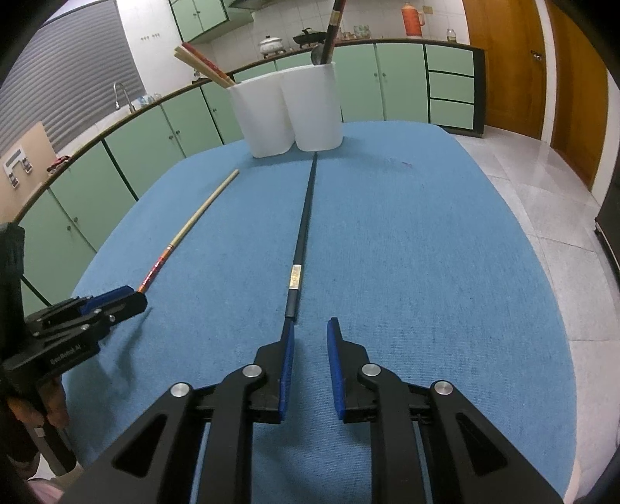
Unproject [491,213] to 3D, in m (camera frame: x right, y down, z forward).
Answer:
(0.163, -0.045, 0.164)

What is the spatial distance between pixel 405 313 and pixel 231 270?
13.2 centimetres

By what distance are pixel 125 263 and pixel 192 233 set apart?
0.370 ft

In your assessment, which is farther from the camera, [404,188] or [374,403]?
[404,188]

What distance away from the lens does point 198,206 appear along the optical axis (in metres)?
0.276

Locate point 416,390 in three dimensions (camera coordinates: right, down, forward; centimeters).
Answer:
(3.8, 4.6, 7.1)

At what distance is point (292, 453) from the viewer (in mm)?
89

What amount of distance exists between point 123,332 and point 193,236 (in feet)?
0.408

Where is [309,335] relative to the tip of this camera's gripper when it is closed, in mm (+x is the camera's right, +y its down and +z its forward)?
(-1, 4, 4)

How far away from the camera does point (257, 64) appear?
1.500 m

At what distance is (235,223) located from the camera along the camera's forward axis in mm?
226

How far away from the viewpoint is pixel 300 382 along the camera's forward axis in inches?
4.52

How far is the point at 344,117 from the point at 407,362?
2.081m

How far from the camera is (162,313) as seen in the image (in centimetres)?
16.6

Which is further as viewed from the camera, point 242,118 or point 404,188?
point 242,118

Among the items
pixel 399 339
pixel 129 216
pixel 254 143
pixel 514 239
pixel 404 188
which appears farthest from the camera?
pixel 129 216

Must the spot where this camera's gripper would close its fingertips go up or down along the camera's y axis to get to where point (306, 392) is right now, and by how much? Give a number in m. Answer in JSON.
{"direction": "down", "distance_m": 0.030}

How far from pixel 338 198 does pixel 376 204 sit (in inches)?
1.45

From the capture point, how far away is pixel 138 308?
0.514ft

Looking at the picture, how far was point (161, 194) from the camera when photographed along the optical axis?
35.9 centimetres

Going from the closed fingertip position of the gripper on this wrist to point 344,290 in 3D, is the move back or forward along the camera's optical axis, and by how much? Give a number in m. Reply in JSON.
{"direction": "forward", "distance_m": 0.019}

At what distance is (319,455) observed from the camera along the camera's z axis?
0.086 meters

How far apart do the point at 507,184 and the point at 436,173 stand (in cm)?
125.6

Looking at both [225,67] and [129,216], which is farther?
[225,67]

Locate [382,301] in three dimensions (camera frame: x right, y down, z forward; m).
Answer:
(0.043, 0.022, 0.137)

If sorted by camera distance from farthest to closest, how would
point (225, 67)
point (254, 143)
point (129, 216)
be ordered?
point (225, 67), point (129, 216), point (254, 143)

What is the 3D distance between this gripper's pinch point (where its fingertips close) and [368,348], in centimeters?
3.3
